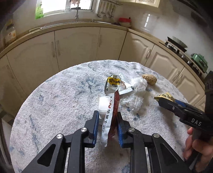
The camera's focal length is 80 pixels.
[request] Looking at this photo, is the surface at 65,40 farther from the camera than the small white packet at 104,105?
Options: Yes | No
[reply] Yes
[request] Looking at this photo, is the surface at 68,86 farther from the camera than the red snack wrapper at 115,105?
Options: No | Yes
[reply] Yes
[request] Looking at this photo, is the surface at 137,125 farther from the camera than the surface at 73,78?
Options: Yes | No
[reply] No
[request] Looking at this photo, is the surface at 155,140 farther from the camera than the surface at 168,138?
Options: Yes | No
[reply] No
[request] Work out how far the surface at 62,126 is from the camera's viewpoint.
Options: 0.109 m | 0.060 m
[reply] 0.109 m
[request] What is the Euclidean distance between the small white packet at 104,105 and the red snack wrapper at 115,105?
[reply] 0.019 m
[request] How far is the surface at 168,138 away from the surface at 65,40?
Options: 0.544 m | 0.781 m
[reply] 0.781 m
